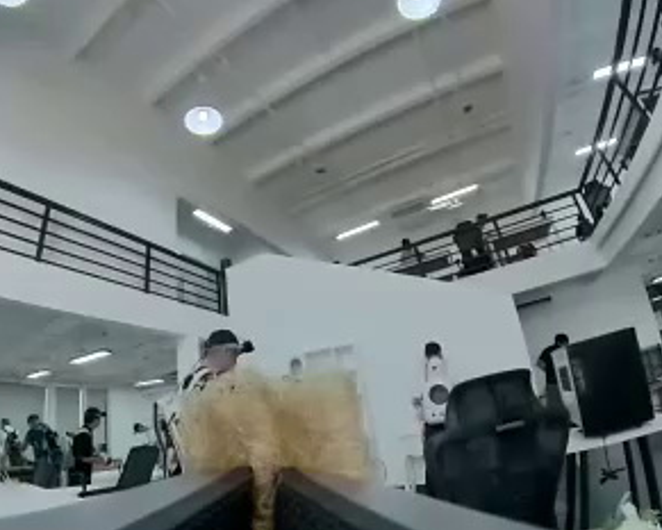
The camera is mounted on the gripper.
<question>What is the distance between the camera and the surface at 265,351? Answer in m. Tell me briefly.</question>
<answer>Maybe 4.4 meters.</answer>
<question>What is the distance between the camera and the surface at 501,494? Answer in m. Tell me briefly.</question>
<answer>Maybe 0.9 meters.</answer>
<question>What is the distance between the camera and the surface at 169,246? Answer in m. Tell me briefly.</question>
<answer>Maybe 4.5 meters.</answer>
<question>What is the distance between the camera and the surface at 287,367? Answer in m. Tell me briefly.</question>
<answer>Maybe 4.2 meters.</answer>
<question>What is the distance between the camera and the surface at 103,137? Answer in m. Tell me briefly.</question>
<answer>Maybe 3.9 meters.</answer>
